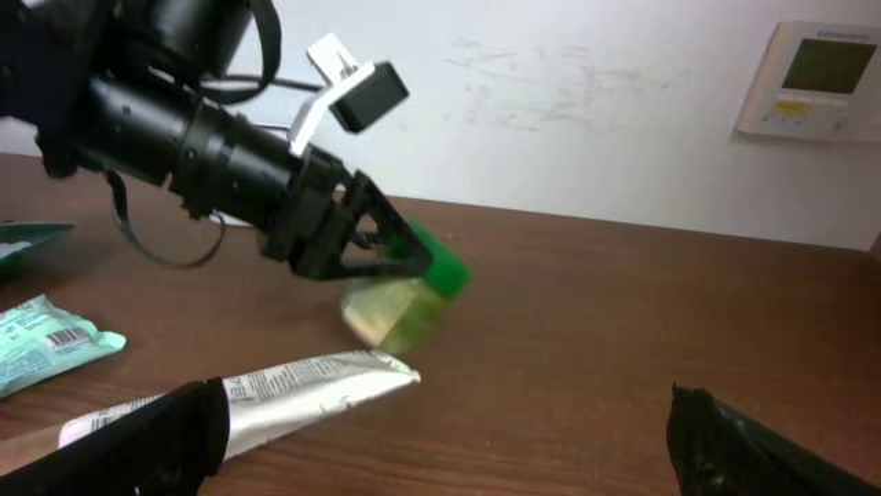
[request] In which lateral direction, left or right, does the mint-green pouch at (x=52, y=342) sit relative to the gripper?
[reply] left
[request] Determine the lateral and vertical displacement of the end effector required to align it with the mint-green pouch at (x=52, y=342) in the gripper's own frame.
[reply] left 10.3 inches, down 4.4 inches
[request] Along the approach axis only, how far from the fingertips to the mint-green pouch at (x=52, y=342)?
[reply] 6.8 inches
